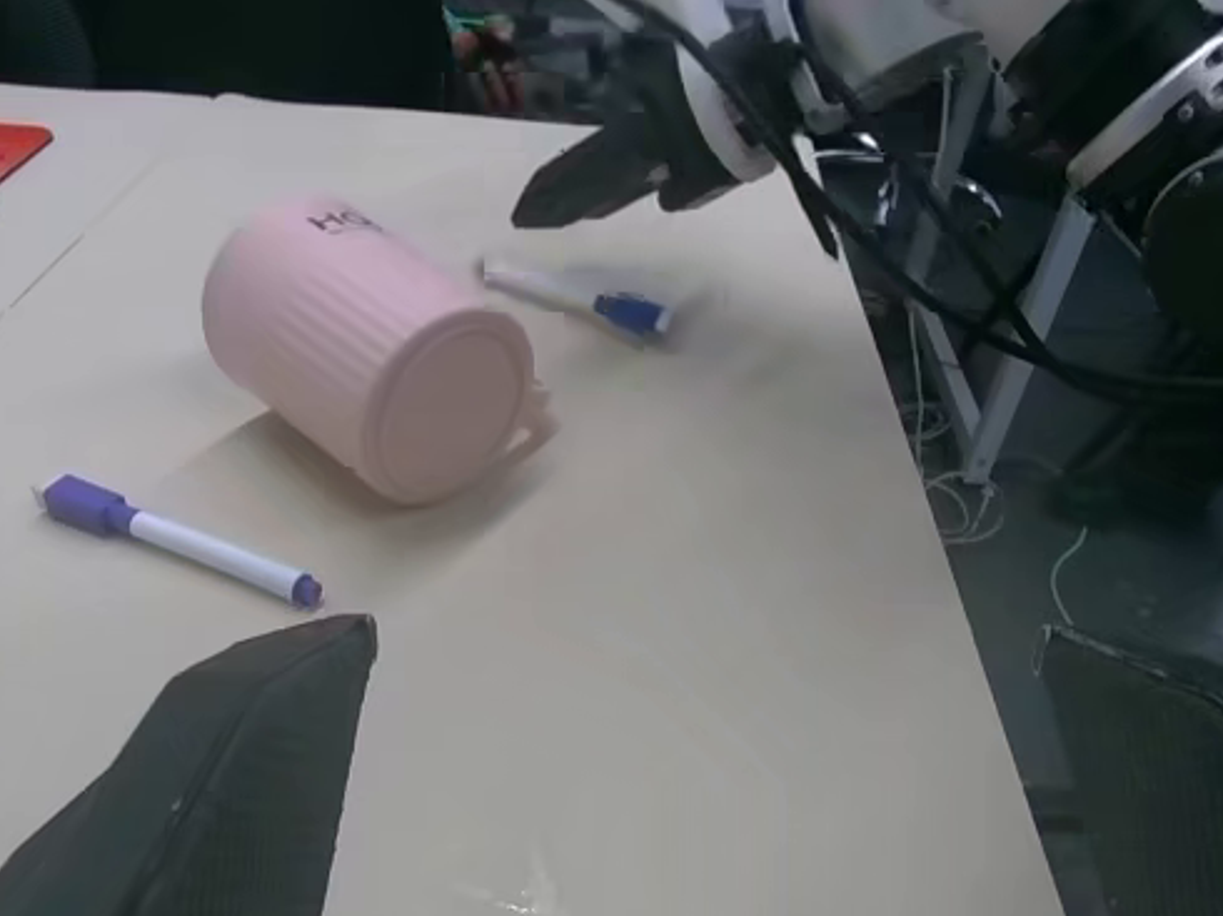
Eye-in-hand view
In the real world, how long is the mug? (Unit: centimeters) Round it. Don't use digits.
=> twelve centimetres
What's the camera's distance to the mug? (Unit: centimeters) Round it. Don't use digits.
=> thirty centimetres
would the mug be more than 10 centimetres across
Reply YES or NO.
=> NO
